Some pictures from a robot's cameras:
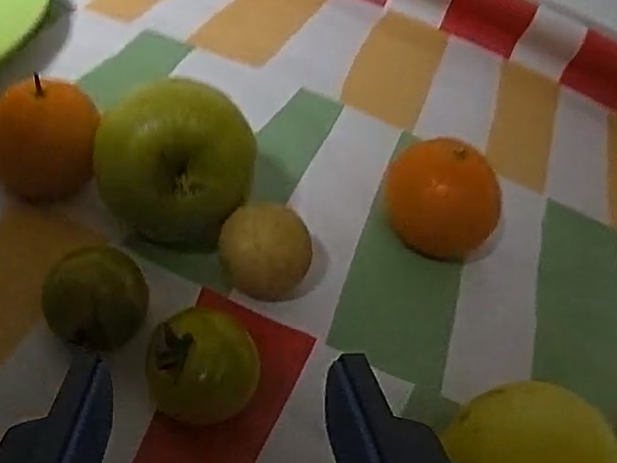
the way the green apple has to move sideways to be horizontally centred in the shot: right.
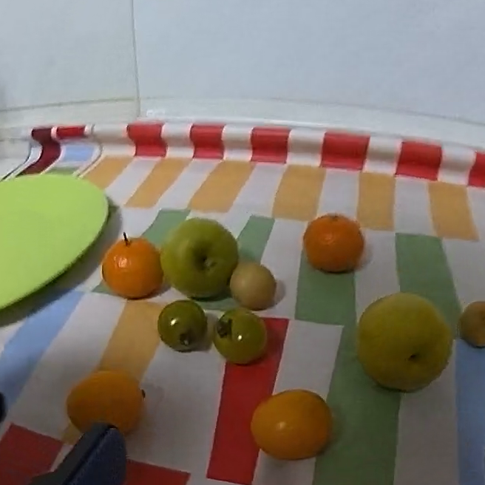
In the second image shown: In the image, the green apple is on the right.
